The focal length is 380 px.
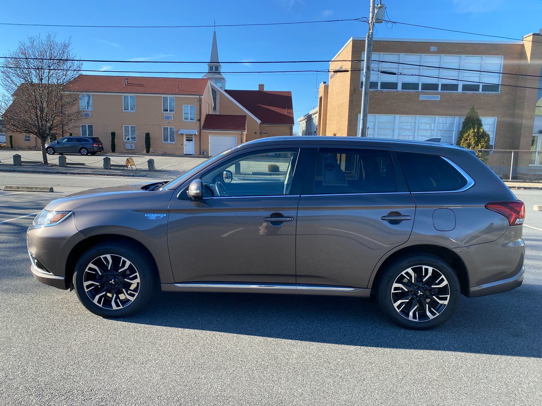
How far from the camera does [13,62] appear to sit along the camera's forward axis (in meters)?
22.2

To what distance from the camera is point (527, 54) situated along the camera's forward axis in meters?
24.1

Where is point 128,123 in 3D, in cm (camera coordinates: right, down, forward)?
(-1505, -834, 4022)

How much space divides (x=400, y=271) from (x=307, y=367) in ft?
4.39

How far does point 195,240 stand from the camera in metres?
3.75

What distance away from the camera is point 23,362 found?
3.12m

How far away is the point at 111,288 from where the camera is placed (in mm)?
3889

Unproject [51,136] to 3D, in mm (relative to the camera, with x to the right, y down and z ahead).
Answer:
(-14763, -4487, 25719)

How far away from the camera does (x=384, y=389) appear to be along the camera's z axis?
9.47ft

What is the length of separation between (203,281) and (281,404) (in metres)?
1.52

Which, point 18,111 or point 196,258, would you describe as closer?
point 196,258

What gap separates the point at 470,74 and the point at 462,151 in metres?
24.5

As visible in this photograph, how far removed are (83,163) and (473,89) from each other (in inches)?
1050

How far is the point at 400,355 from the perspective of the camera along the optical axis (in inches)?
133

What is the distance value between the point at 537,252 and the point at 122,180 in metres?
17.2

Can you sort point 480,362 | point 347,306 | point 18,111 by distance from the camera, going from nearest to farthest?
point 480,362 → point 347,306 → point 18,111

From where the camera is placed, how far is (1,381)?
2.86m

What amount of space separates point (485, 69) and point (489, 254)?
25.5m

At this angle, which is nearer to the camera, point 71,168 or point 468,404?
point 468,404

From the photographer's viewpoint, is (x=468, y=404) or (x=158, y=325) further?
(x=158, y=325)

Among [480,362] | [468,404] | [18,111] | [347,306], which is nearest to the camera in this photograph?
[468,404]

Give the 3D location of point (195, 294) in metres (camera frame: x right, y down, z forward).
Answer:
(-0.93, 1.14, 4.71)

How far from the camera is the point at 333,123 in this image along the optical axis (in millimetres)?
30234
